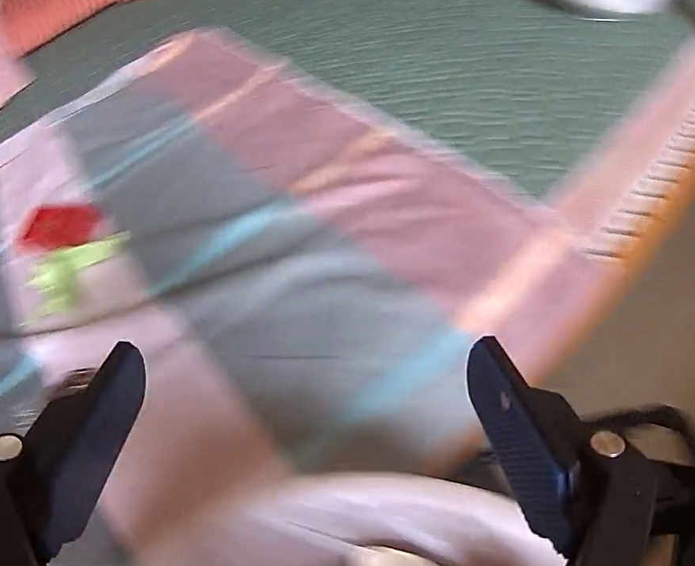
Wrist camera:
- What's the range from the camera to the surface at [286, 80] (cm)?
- 56.7 centimeters
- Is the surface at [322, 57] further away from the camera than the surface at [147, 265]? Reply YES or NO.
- YES
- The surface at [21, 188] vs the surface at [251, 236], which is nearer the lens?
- the surface at [251, 236]
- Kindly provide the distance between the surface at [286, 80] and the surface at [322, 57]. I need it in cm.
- 6.7 centimeters
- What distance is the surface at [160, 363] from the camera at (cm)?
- 35.8 centimeters
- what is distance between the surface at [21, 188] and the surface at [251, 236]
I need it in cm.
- 36.2 centimeters
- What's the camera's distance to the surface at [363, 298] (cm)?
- 37.1 centimeters
